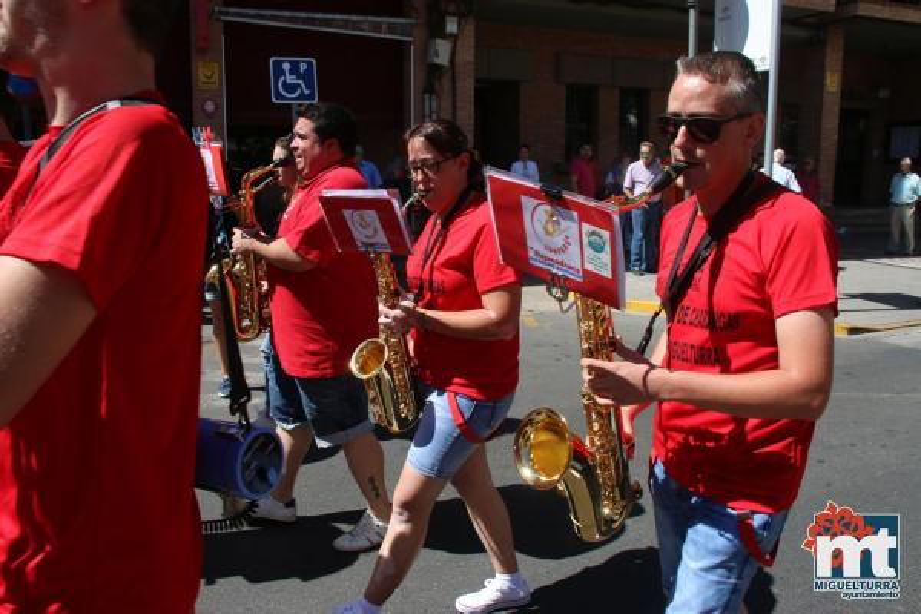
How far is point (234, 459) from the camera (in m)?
1.634
